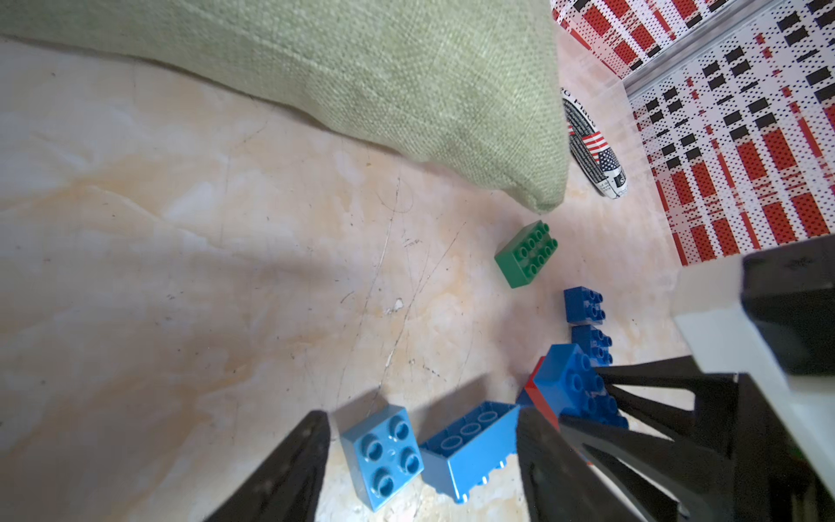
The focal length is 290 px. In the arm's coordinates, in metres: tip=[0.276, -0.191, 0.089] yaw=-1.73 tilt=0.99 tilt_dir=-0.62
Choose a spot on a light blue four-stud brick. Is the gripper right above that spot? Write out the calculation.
Light blue four-stud brick: at (384, 456)
Where the gripper would land: (338, 407)
Error right in the picture ~ 0.016 m
Error up in the picture ~ -0.020 m
Picture right, in the arm's axes = (cos(yaw), sin(yaw)) = (cos(-1.73), sin(-1.73)) = (-0.159, -0.987)
Picture up, in the arm's axes = (-sin(yaw), cos(yaw)) = (0.987, -0.159)
Move = error right * picture right + error up * picture up = 0.016 * (-0.159, -0.987) + (-0.020) * (0.987, -0.159) = (-0.022, -0.013) m
Target = tip + move = (0.276, -0.191) + (-0.022, -0.013) = (0.254, -0.204) m
Length of the move = sqrt((-0.022)**2 + (-0.013)**2) = 0.026 m
Lined up (within 0.02 m)? 0.026 >= 0.02, so no
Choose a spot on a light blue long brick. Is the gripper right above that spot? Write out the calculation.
Light blue long brick: at (469, 446)
Where the gripper would land: (338, 407)
Error right in the picture ~ 0.065 m
Error up in the picture ~ -0.019 m
Picture right, in the arm's axes = (cos(yaw), sin(yaw)) = (cos(-1.73), sin(-1.73)) = (-0.159, -0.987)
Picture up, in the arm's axes = (-sin(yaw), cos(yaw)) = (0.987, -0.159)
Move = error right * picture right + error up * picture up = 0.065 * (-0.159, -0.987) + (-0.019) * (0.987, -0.159) = (-0.029, -0.061) m
Target = tip + move = (0.276, -0.191) + (-0.029, -0.061) = (0.247, -0.252) m
Length of the move = sqrt((-0.029)**2 + (-0.061)**2) = 0.068 m
Lined up (within 0.02 m)? 0.068 >= 0.02, so no
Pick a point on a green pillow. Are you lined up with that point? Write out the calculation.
Green pillow: at (315, 67)
Where the gripper would land: (338, 407)
Error right in the picture ~ -0.049 m
Error up in the picture ~ 0.113 m
Picture right, in the arm's axes = (cos(yaw), sin(yaw)) = (cos(-1.73), sin(-1.73)) = (-0.159, -0.987)
Picture up, in the arm's axes = (-sin(yaw), cos(yaw)) = (0.987, -0.159)
Move = error right * picture right + error up * picture up = -0.049 * (-0.159, -0.987) + 0.113 * (0.987, -0.159) = (0.119, 0.030) m
Target = tip + move = (0.276, -0.191) + (0.119, 0.030) = (0.395, -0.161) m
Length of the move = sqrt(0.119**2 + 0.030**2) = 0.123 m
Lined up (within 0.02 m)? 0.123 >= 0.02, so no
